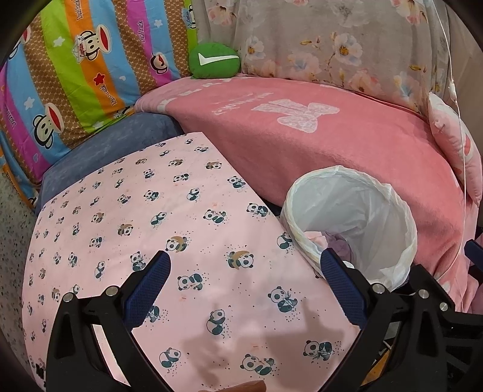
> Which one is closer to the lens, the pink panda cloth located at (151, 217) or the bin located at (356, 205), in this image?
The pink panda cloth.
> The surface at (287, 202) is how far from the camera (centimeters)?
Roughly 28.5 cm.
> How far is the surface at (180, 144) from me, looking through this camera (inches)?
Roughly 19.2 in.
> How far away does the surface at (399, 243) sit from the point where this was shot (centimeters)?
Roughly 24.4 cm.
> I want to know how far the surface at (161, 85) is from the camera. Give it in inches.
Roughly 35.9 in.
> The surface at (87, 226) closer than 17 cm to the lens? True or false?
False.
